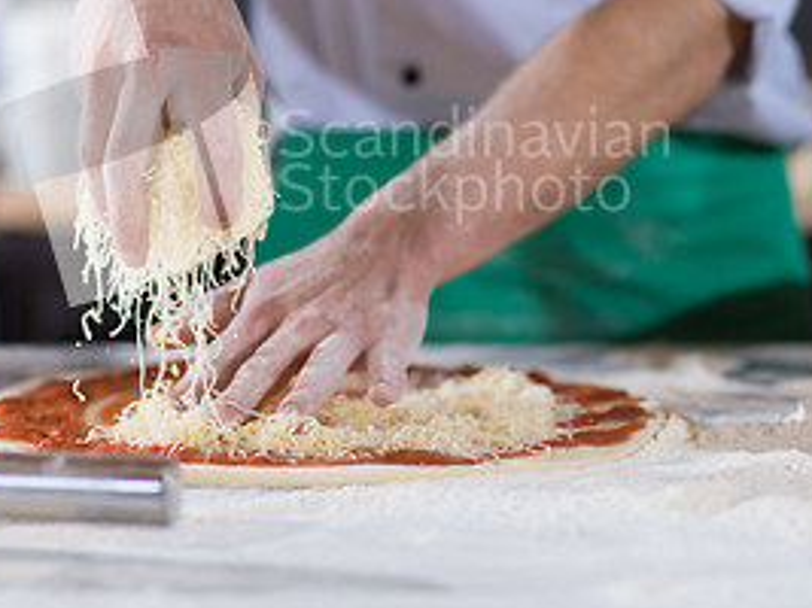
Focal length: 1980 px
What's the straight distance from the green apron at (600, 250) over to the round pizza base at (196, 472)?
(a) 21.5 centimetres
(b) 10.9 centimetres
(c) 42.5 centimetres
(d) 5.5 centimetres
(c)
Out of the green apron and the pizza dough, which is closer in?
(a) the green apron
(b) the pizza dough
(b)
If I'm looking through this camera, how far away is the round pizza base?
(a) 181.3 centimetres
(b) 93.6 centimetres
(b)
